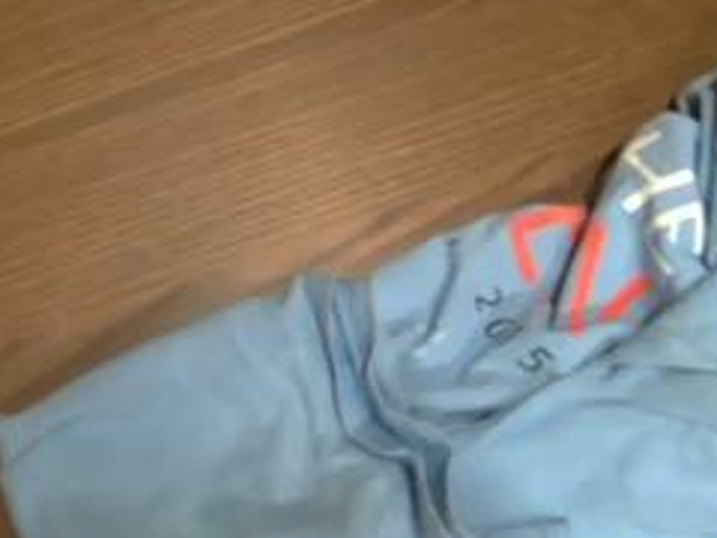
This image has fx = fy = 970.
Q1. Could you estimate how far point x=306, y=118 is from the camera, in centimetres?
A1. 45.4 centimeters

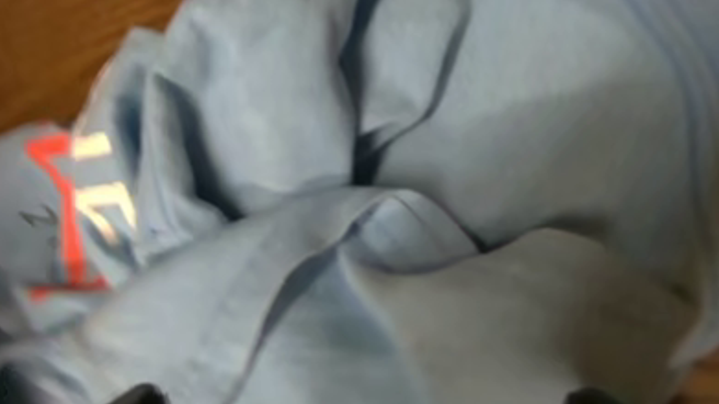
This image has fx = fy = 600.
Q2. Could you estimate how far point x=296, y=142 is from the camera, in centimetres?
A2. 15.5 centimeters

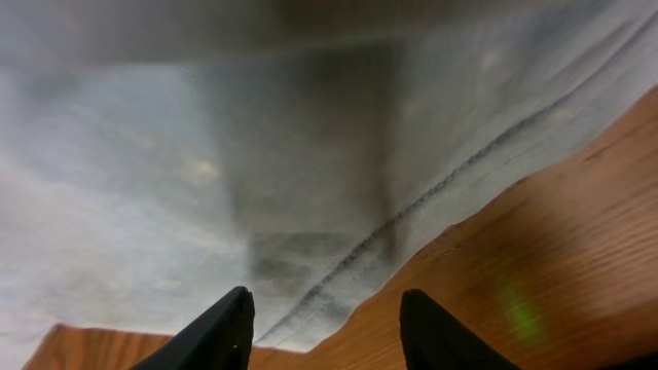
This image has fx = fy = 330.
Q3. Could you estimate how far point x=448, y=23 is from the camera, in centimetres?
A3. 6.4 centimeters

